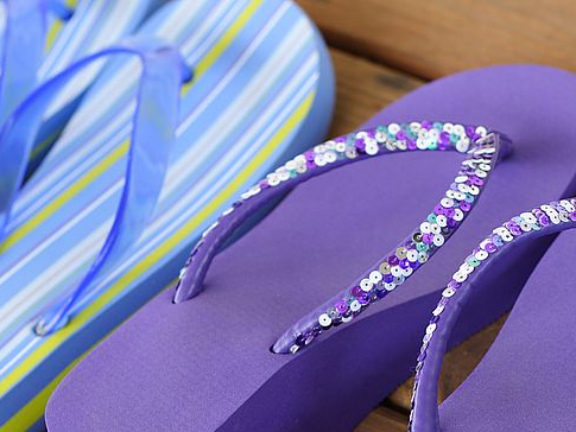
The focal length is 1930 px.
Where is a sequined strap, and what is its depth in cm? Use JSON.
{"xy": [394, 260], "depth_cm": 58.3}
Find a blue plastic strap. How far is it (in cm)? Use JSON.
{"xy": [138, 166], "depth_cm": 63.1}
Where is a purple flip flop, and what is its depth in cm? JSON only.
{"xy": [251, 350], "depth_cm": 59.5}
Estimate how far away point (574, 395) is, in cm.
58.6
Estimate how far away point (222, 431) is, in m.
0.576
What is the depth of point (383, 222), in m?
0.647
